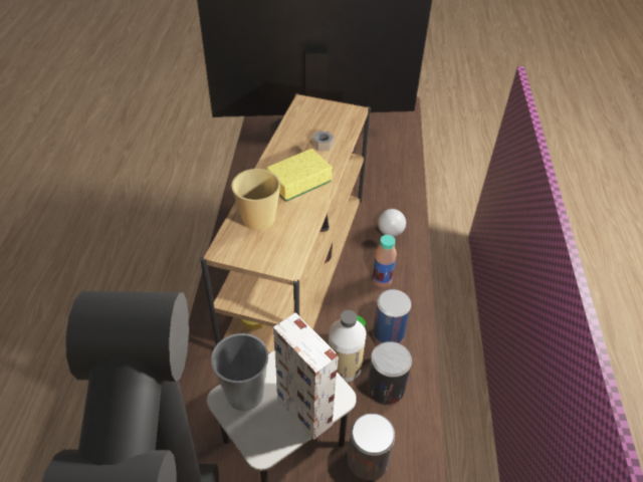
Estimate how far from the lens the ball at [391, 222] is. Maybe 1.42 meters.
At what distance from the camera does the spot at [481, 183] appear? Roughly 2.54 meters.
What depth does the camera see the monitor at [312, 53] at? Looks like 1.51 meters.
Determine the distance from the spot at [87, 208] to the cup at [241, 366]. They're about 1.63 meters apart.
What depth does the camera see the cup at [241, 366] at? It's roughly 0.99 meters from the lens.
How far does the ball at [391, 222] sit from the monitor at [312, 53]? My estimate is 0.47 meters.
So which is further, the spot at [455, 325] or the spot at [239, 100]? The spot at [455, 325] is deeper.
